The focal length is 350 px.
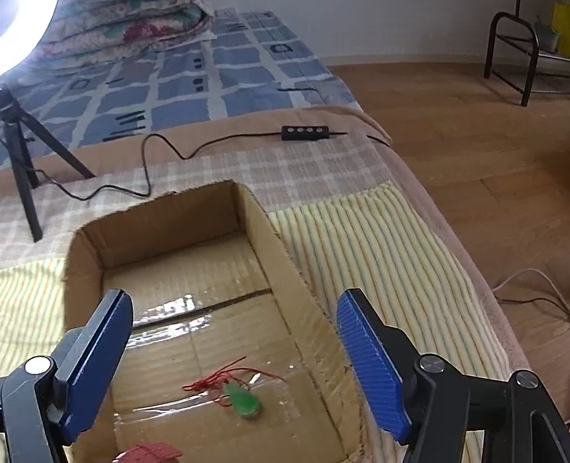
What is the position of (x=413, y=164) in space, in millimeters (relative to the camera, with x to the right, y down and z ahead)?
(391, -193, 1000)

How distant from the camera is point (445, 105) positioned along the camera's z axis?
126.1 cm

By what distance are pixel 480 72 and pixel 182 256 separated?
1.88 meters

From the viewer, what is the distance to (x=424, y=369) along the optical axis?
7.8 centimetres

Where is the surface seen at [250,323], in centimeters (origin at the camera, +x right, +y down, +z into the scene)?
(-2.7, 7.7, 28.7)

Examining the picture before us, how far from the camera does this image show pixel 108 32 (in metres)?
0.86

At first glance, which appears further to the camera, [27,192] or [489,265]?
[489,265]

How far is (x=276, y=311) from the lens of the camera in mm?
295

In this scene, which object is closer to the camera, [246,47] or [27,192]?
[27,192]

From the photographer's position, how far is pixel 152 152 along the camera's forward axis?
0.49 m

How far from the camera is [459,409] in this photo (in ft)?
0.21

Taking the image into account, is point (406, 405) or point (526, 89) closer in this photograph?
point (406, 405)

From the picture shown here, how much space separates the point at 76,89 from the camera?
2.538 ft

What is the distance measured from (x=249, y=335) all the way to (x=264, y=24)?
1158mm

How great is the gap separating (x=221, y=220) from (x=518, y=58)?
2.14 m

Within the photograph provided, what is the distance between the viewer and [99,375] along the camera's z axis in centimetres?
7.8

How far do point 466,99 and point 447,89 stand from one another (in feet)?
0.33

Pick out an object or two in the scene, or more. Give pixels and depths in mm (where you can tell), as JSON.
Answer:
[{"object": "red cord", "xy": [220, 375]}, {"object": "remote", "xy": [303, 132], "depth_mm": 493}, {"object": "tripod", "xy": [12, 141], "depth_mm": 331}, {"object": "open cardboard box", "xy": [81, 256], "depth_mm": 283}]
